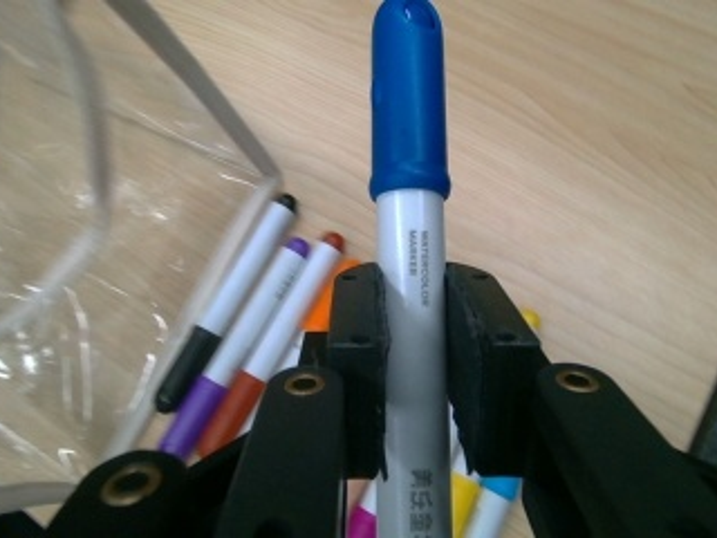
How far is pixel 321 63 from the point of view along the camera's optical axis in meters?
0.325

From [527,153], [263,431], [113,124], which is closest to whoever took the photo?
[263,431]

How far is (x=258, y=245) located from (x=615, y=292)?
19.7 cm

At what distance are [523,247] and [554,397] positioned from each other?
0.218m

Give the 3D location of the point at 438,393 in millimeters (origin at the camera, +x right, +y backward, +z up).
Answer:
(16, -98, -25)

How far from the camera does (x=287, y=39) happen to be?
334 millimetres

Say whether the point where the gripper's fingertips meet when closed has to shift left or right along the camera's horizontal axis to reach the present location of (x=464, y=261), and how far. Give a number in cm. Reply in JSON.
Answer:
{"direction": "right", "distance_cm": 4.9}

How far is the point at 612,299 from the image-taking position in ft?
0.857

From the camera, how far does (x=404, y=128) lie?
0.117 metres

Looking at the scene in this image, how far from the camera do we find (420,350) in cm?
10.0

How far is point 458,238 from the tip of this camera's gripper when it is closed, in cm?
17.5

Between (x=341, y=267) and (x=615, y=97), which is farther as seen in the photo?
(x=615, y=97)

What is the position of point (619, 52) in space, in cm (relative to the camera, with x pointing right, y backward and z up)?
(17.0, -31.0, 14.0)

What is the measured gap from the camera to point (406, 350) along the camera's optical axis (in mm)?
100

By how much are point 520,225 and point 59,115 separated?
0.306 metres

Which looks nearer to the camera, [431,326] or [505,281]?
[431,326]

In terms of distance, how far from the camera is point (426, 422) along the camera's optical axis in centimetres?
9.5

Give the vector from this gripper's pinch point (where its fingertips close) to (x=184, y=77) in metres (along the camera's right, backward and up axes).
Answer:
(-0.084, -0.094, 0.087)

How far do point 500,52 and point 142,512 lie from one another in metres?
0.334

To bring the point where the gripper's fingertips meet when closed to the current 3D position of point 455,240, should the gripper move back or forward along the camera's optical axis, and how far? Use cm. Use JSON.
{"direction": "forward", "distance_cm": 16.6}

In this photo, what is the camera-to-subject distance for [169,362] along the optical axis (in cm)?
26.0

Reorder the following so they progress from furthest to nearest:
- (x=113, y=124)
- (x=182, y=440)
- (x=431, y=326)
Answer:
(x=113, y=124)
(x=182, y=440)
(x=431, y=326)

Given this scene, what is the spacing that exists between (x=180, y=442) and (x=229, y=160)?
16.6cm

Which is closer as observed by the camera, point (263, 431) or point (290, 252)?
point (263, 431)

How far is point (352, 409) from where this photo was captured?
79 mm

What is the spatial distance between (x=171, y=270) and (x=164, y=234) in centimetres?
2.4

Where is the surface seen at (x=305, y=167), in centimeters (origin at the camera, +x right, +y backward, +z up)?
(-3.2, -30.1, 6.3)
